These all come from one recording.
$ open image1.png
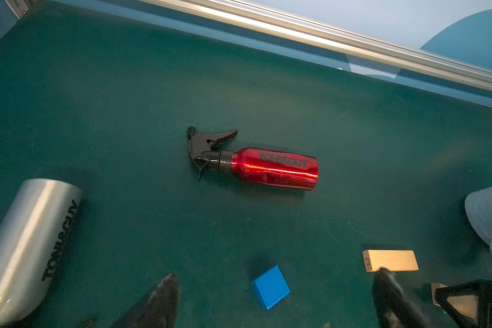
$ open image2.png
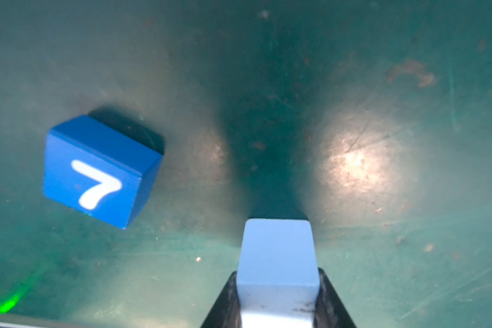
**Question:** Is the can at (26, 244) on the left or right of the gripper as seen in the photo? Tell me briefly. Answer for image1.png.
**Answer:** Going by the photo, left.

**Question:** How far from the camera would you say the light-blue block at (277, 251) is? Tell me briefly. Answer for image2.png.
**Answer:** Its depth is about 0.085 metres.

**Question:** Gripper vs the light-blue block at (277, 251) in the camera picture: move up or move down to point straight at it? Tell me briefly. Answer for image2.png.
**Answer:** Nudge it up.

